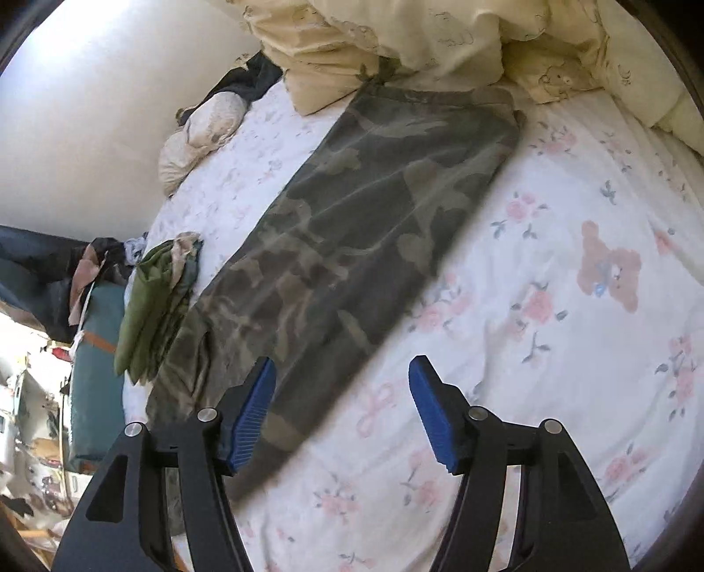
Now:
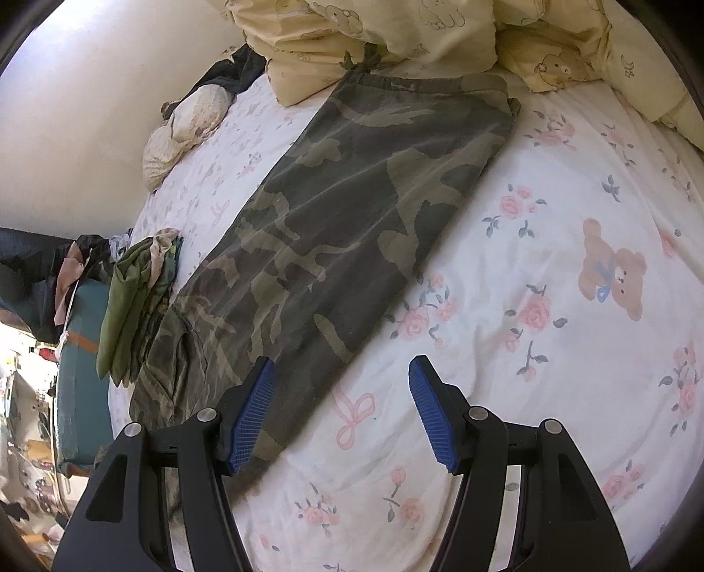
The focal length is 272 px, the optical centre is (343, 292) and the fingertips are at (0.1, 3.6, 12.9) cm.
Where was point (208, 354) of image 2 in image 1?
[231, 351]
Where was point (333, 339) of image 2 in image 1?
[356, 333]
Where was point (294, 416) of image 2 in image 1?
[318, 406]
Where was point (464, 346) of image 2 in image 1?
[476, 337]
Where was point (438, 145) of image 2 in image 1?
[451, 155]
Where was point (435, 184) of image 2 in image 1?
[448, 191]
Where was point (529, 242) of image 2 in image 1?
[533, 243]
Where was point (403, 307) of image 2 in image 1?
[420, 303]
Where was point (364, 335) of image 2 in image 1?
[385, 329]
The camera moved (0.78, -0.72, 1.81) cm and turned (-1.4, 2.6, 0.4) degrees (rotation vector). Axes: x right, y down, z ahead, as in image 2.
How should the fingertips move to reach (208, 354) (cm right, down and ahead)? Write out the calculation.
Same point in image 1: (231, 351)
Lens distortion: too large to triangulate
Depth by eye ~ 28.7 cm
Right of the camera ~ -15.9 cm
Down from the camera ~ 7.3 cm
From the fingertips = (right, down, depth) - fingertips = (-15.9, 7.3, 28.7) - (0.1, 3.6, 12.9) = (-16.0, 3.7, 15.8) cm
Between the fingers? no
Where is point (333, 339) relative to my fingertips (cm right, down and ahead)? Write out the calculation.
Same point in image 1: (356, 333)
Lens distortion: small
Corrected for the turn = (356, 333) rotated by (1.4, -2.6, -0.4) degrees = (344, 326)
Parallax in y = 326 - 339 = -13 px
Pixels from centre = 326 - 292 = 34 px
Depth = (focal length * move down - pixels from centre * move ahead) / parallax = (272 * (-0.72) - 34 * 1.81) / (-13) = (-195.84 - 61.54) / (-13) = -257.38 / (-13) = 19.8 cm
Right of the camera = (x - centre x) * depth / focal length = (333 - 343) * 19.8 / 272 = -0.7 cm
Down from the camera = (y - centre y) * depth / focal length = (339 - 292) * 19.8 / 272 = 3.4 cm
From the fingertips = (right, down, depth) - fingertips = (-0.7, 3.4, 19.8) - (0.1, 3.6, 12.9) = (-0.8, -0.2, 6.9) cm
Between the fingers? no
